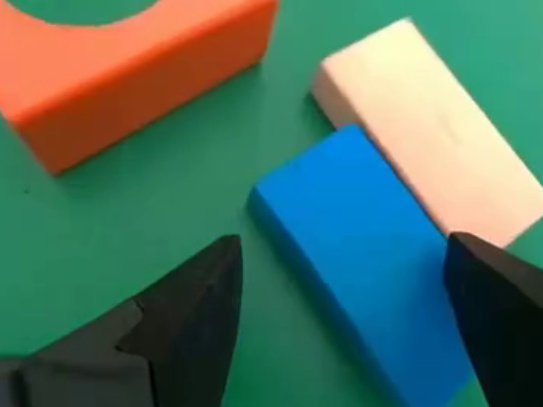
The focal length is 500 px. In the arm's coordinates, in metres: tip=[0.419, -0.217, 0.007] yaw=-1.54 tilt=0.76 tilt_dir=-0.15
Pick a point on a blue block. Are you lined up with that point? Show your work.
Blue block: pixel (362, 266)
Spot straight below the gripper: (344, 254)
Gap right in the image ≈ 0.004 m
Gap up in the image ≈ -0.003 m
Image right, in the arm's axes = (cos(yaw), sin(yaw)) = (cos(-1.54), sin(-1.54)) = (0.031, -1.000)
Image up, in the arm's axes = (-sin(yaw), cos(yaw)) = (1.000, 0.031)
Move = gap right × image right + gap up × image up = 0.004 × (0.031, -1.000) + (-0.003) × (1.000, 0.031) = (-0.003, -0.004) m
Target = tip + move = (0.419, -0.217) + (-0.003, -0.004) = (0.416, -0.221) m
Length of the move = √((-0.003)² + (-0.004)²) = 0.005 m
Lined up (within 0.02 m)? 0.005 < 0.02, so yes
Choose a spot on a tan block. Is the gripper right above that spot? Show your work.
Tan block: pixel (432, 127)
Spot straight below the gripper: (344, 254)
Gap right in the image ≈ 0.021 m
Gap up in the image ≈ 0.029 m
Image right, in the arm's axes = (cos(yaw), sin(yaw)) = (cos(-1.54), sin(-1.54)) = (0.031, -1.000)
Image up, in the arm's axes = (-sin(yaw), cos(yaw)) = (1.000, 0.031)
Move = gap right × image right + gap up × image up = 0.021 × (0.031, -1.000) + 0.029 × (1.000, 0.031) = (0.030, -0.020) m
Target = tip + move = (0.419, -0.217) + (0.030, -0.020) = (0.449, -0.237) m
Length of the move = √(0.030² + (-0.020)²) = 0.036 m
Lined up (within 0.02 m)? 0.036 ≥ 0.02, so no
